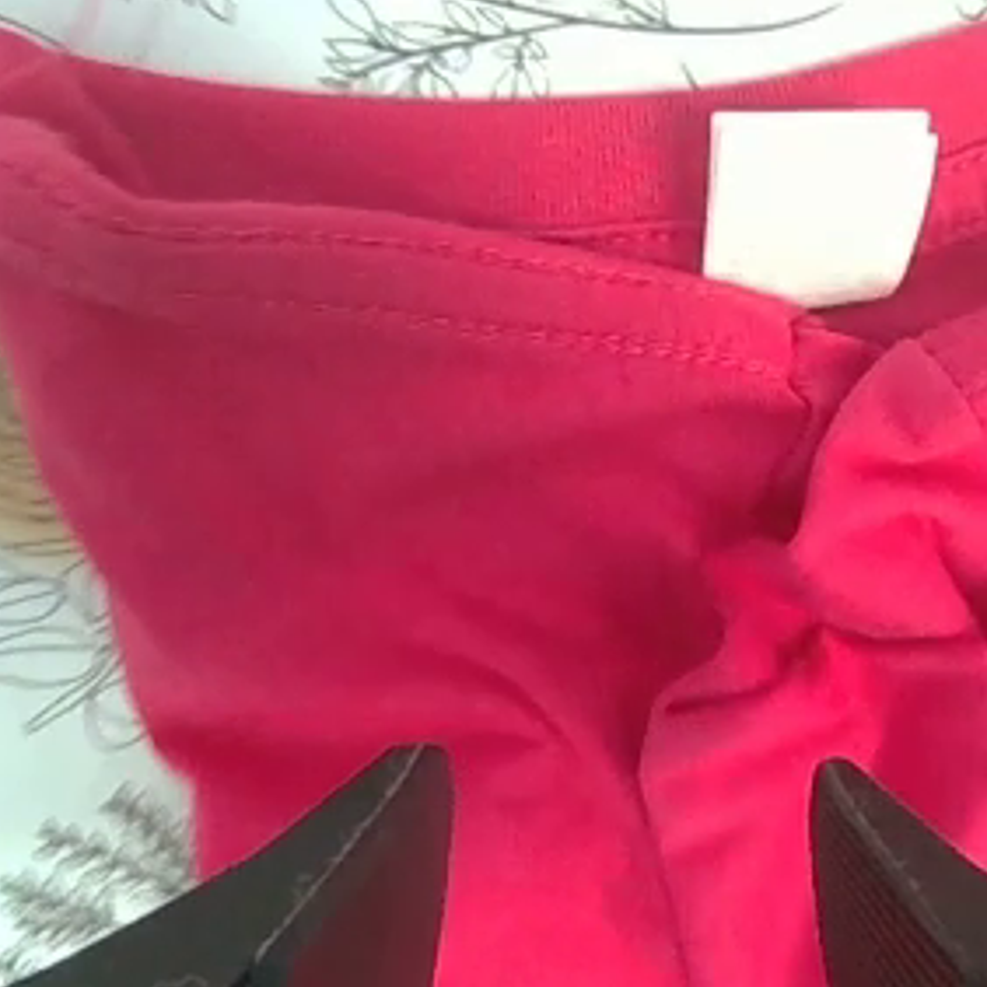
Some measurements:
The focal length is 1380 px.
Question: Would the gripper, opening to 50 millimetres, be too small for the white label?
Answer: no

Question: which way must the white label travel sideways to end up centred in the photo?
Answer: left

